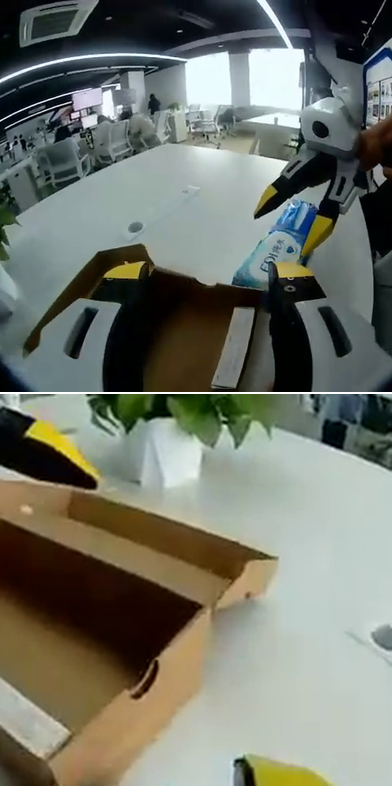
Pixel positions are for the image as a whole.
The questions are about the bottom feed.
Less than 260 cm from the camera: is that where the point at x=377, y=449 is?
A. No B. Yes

A

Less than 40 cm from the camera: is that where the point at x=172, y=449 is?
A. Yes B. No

B

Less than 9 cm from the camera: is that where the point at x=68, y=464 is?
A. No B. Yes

A

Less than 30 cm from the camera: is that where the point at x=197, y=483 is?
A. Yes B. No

B

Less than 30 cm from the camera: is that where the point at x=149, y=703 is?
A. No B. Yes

B

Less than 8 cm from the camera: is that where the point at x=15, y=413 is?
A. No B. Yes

A

